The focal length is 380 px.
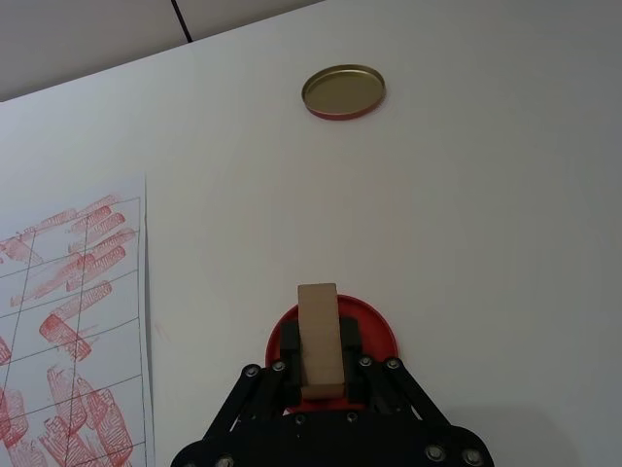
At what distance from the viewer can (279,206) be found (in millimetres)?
254

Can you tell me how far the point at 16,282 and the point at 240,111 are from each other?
0.658 ft

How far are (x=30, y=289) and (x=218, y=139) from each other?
0.536 ft

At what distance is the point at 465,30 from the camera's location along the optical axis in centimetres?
32.8

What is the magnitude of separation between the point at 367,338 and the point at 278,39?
0.300 metres

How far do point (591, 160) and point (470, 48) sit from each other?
140 mm

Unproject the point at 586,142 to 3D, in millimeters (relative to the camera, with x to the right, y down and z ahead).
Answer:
(179, -59, 246)

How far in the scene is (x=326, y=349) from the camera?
16.0cm

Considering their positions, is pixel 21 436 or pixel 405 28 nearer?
pixel 21 436

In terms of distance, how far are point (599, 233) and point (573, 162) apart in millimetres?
54

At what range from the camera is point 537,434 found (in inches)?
6.33

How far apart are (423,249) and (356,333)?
0.082 meters

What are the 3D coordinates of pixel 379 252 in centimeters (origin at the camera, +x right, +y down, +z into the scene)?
(4.1, 1.1, 22.4)

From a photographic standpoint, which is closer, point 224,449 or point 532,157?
point 224,449

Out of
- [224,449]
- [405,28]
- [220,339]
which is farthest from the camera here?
[405,28]

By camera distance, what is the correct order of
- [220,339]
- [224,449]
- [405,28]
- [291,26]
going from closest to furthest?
1. [224,449]
2. [220,339]
3. [405,28]
4. [291,26]

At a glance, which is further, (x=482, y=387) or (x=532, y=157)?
(x=532, y=157)

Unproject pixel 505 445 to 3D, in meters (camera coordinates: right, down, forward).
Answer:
(0.083, 0.089, 0.160)

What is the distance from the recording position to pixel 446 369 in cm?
18.2

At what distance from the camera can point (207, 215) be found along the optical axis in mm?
259

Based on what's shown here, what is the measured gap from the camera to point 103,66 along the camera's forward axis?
1.280 feet

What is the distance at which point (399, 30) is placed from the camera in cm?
34.2

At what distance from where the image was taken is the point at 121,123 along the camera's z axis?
0.327m
